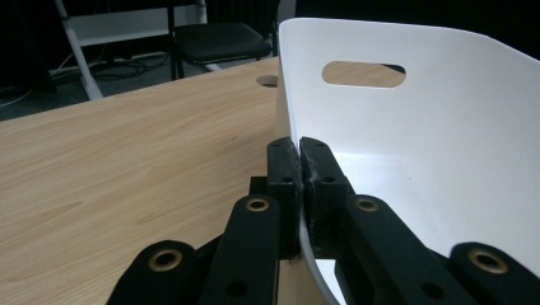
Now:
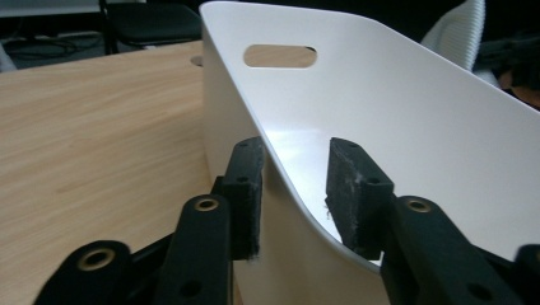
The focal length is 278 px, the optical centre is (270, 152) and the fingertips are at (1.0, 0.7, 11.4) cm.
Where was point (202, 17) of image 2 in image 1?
[278, 34]
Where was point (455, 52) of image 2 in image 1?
out of view
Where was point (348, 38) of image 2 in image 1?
[447, 55]
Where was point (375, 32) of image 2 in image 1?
[482, 48]
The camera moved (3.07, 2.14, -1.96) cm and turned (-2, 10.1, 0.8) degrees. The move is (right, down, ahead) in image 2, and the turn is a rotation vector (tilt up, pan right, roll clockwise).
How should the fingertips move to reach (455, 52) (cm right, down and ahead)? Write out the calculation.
Same point in image 1: out of view, so can't triangulate
Depth ≈ 26.3 cm
Right of the camera ≈ 17.8 cm
Down from the camera ≈ -9.6 cm
Offset = (right, down, depth) - fingertips = (17.8, -9.6, 26.3) - (1.0, 0.7, 11.4) = (16.8, -10.3, 14.9) cm
Would closing now pinch that exact spot? no
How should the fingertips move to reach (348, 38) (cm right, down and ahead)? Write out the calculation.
Same point in image 1: (447, 55)
Lens distortion: small
Without the rotation = (447, 55) rotated by (2, -10.1, -0.8) degrees = (385, 51)
Disparity in x = 385 - 348 = 37 px
Pixels from centre = 385 - 270 = 115 px
Depth = (focal length · move right - pixels from centre · move ahead) / disparity = (278 · 3.07 - 115 · (-1.96)) / 37 = (853.46 - (-225.4)) / 37 = 1078.86 / 37 = 29.2 cm
Right of the camera ≈ 8.3 cm
Down from the camera ≈ -12.1 cm
Offset = (right, down, depth) - fingertips = (8.3, -12.1, 29.2) - (1.0, 0.7, 11.4) = (7.3, -12.8, 17.8) cm
Would closing now pinch that exact spot? no
